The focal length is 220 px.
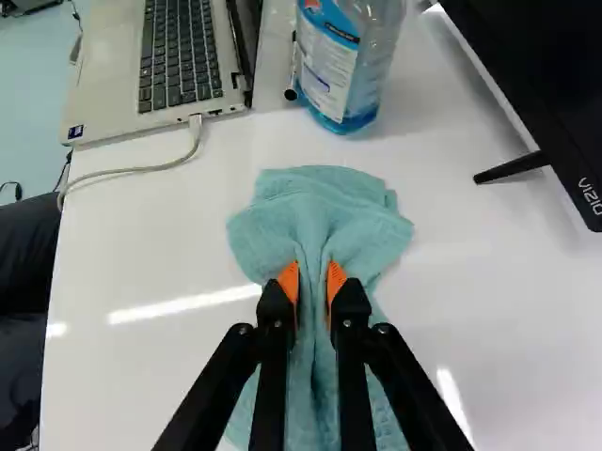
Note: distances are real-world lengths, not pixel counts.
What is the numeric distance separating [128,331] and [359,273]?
21.1cm

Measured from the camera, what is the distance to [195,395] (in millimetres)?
92

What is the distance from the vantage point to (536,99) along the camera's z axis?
201 millimetres

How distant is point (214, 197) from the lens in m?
0.239

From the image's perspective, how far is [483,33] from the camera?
9.28 inches

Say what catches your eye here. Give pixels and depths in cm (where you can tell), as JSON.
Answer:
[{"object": "teal-green towel", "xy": [324, 201], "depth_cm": 20.6}, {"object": "black monitor", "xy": [555, 85], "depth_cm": 18.3}, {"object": "white cable", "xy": [142, 169]}, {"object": "tabletop", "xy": [170, 244], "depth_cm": 22.2}, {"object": "open laptop", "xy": [180, 66], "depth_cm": 29.3}]

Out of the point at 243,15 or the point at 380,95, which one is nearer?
the point at 380,95

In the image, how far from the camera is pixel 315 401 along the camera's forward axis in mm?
157

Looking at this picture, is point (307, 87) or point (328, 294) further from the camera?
point (307, 87)

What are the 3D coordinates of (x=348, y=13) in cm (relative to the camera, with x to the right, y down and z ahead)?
(2.8, -16.0, 16.0)

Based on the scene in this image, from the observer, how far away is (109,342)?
193mm

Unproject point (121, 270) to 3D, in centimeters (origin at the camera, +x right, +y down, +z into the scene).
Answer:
(-18.1, 3.4, 21.4)

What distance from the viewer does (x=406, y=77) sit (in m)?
0.298

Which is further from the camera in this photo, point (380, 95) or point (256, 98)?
point (256, 98)

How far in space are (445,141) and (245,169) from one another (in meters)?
0.233

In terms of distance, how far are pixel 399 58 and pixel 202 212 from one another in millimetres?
334

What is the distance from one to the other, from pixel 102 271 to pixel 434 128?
15.33 inches

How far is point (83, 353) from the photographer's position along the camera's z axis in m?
0.190
